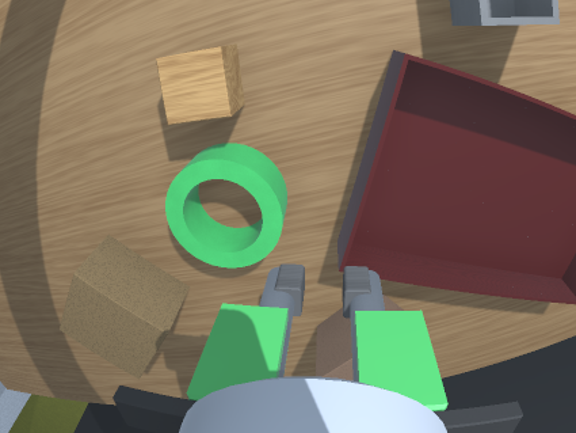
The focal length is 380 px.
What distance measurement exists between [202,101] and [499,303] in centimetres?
42.1

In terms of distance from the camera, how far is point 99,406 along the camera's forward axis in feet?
3.140

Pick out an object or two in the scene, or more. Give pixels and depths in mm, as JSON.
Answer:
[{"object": "bin", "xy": [487, 189], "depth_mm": 353}, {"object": "block", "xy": [201, 84], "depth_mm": 281}]

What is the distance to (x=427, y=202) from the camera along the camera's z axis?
14.43 inches

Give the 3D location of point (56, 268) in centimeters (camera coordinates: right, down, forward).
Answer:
(-33.0, 8.0, 46.8)

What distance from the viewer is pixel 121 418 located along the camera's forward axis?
2.964 feet

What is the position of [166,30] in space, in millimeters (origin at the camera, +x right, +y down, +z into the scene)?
(-119, -170, 313)

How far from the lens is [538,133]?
31.9 centimetres

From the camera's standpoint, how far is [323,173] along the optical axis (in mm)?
365

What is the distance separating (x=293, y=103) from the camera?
0.336 meters

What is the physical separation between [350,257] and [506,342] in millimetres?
300

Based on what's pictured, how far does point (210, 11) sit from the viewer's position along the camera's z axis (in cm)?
30.2

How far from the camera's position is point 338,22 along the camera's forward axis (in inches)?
11.71

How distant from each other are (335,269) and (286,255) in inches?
2.22

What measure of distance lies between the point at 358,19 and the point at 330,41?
0.106ft
